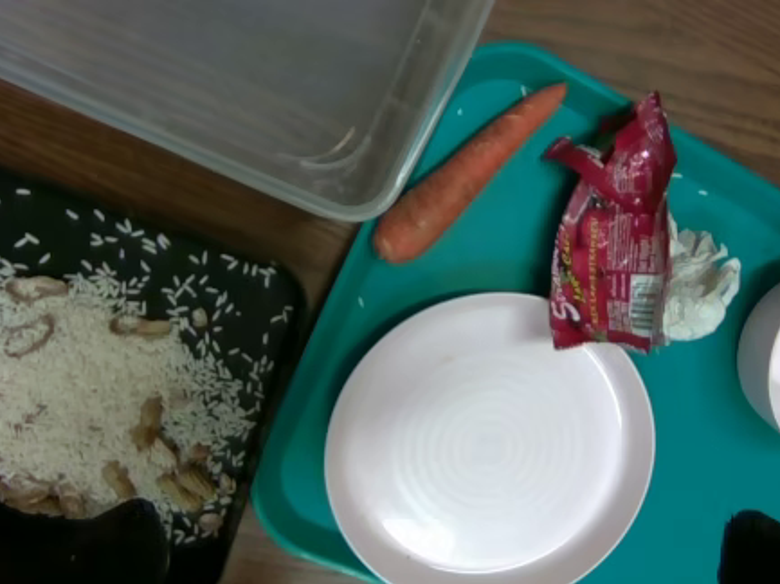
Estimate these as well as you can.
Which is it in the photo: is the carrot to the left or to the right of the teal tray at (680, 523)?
left
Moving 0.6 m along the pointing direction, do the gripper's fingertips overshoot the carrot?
yes
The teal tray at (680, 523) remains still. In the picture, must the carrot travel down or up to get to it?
down
